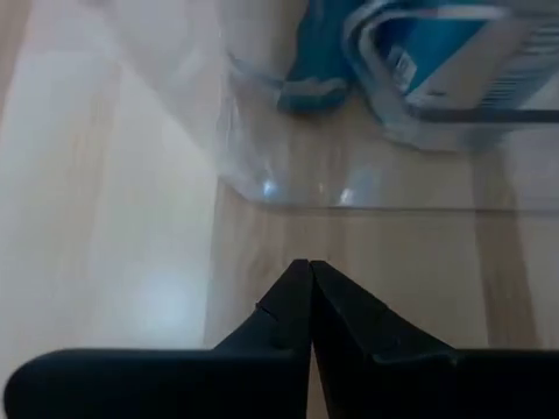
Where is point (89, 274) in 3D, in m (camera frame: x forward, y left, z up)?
(0.125, 0.064, -0.022)

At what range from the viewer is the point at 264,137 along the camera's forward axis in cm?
13.9

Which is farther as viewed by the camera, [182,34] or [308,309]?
[182,34]

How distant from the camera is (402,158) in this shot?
13.6 cm

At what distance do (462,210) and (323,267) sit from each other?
6.2cm

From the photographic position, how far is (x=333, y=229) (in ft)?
0.421

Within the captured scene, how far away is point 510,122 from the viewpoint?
0.450 ft

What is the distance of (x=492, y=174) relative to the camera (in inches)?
5.26

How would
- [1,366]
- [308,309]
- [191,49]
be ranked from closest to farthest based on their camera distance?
[308,309], [1,366], [191,49]

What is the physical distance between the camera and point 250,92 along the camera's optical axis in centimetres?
14.4

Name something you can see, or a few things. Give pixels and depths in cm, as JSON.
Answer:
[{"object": "blue-marked can", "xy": [457, 58], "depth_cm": 10.9}]

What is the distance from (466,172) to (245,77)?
8.9cm

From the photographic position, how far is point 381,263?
0.410 ft

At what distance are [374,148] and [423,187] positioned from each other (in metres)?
0.022

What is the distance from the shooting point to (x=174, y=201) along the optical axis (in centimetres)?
13.2

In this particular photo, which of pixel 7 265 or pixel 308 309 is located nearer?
pixel 308 309

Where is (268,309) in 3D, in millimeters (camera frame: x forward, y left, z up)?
(74, 2, -19)
